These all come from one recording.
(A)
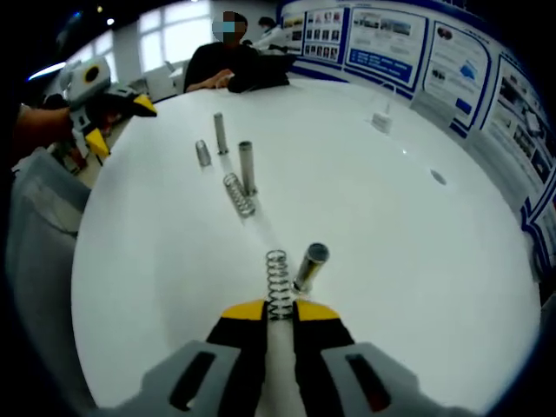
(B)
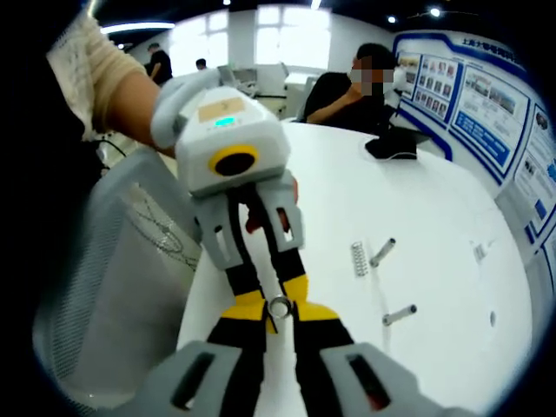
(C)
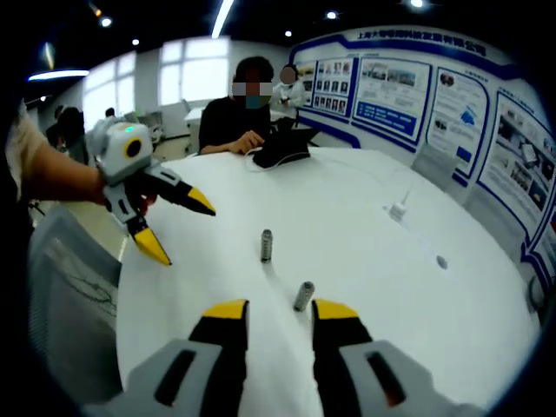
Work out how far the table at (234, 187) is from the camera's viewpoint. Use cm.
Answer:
44.0 cm.
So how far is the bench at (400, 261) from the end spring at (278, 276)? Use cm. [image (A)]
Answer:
11.6 cm.
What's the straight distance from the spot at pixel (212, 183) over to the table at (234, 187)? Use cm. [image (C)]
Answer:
6.6 cm.
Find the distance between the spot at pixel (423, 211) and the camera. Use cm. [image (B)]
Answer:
32.4 cm.
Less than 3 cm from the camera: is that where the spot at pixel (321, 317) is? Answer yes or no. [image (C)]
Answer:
No.
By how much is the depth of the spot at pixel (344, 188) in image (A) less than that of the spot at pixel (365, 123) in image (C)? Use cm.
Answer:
199.1 cm.
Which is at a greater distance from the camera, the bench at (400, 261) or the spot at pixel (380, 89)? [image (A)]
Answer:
The spot at pixel (380, 89).
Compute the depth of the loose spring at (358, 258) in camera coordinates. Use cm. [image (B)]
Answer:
24.1 cm.
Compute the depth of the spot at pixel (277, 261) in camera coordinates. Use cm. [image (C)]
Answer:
27.3 cm.
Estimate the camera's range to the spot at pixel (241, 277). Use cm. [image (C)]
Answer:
24.2 cm.
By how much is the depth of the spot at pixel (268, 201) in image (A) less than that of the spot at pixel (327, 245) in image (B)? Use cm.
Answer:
8.1 cm.
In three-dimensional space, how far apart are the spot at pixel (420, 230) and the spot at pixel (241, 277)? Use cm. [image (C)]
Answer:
43.3 cm.
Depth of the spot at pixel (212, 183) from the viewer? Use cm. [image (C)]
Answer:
44.7 cm.
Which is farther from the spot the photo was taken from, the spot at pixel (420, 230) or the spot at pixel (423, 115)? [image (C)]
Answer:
The spot at pixel (423, 115).
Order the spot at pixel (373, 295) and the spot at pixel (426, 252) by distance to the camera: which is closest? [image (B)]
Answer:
The spot at pixel (373, 295).
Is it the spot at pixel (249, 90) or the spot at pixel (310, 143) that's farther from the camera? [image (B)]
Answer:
The spot at pixel (249, 90).
